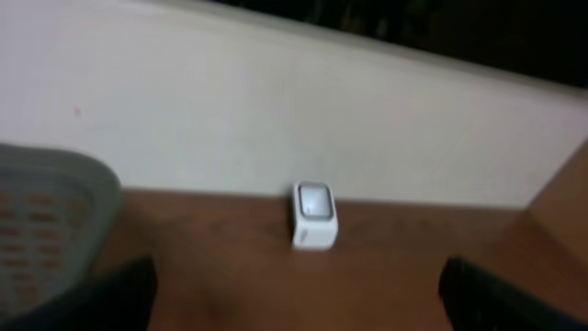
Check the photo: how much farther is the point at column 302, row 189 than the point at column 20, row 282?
~11.8 inches
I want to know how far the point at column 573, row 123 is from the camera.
~30.7 inches
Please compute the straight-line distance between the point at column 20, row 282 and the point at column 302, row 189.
~17.7 inches
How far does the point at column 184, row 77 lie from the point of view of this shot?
~20.6 inches
